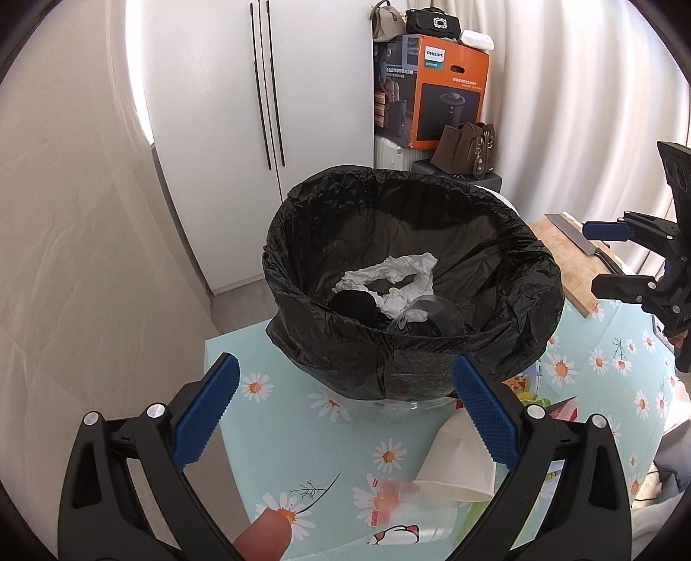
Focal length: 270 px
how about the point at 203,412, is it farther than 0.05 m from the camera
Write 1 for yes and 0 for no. 1
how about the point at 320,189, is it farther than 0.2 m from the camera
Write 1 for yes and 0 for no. 1
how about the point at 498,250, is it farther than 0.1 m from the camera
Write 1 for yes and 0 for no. 1
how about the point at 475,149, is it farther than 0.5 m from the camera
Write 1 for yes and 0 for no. 1
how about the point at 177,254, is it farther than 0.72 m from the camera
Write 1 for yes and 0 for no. 1
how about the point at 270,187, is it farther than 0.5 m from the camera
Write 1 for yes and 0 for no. 1
